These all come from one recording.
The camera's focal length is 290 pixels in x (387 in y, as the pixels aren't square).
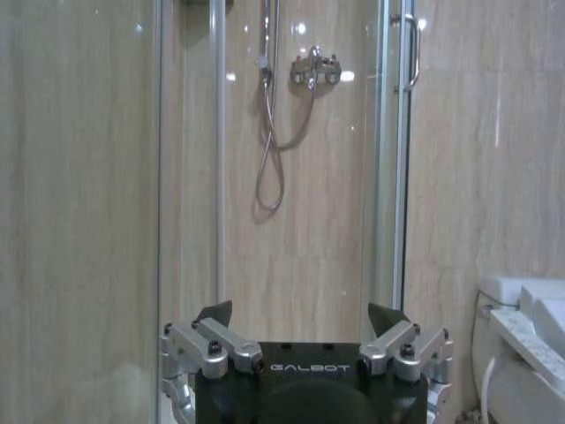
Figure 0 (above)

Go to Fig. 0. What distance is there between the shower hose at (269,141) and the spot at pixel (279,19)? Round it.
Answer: It comes to 13 inches.
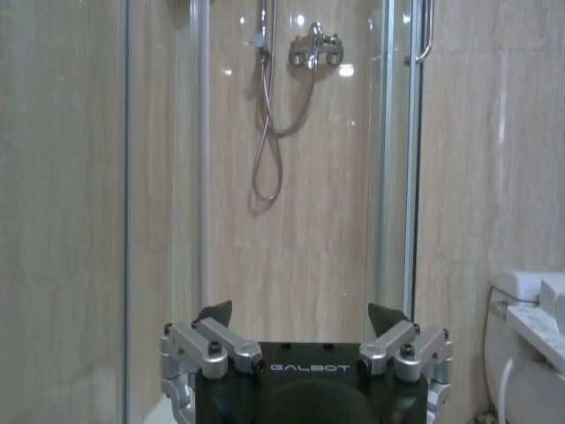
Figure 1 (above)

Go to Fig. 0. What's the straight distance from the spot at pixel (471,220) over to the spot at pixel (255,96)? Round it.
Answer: My estimate is 32 inches.
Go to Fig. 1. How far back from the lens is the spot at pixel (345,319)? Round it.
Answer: Around 37 inches.
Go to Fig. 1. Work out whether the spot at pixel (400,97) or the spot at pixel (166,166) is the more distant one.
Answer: I think the spot at pixel (166,166).
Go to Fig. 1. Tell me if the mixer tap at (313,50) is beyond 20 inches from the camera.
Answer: yep
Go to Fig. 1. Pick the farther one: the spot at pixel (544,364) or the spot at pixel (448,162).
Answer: The spot at pixel (448,162) is further away.
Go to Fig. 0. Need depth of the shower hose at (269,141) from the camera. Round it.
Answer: About 41 inches.
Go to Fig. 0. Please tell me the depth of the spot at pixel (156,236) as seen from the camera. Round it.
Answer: 15 inches from the camera.
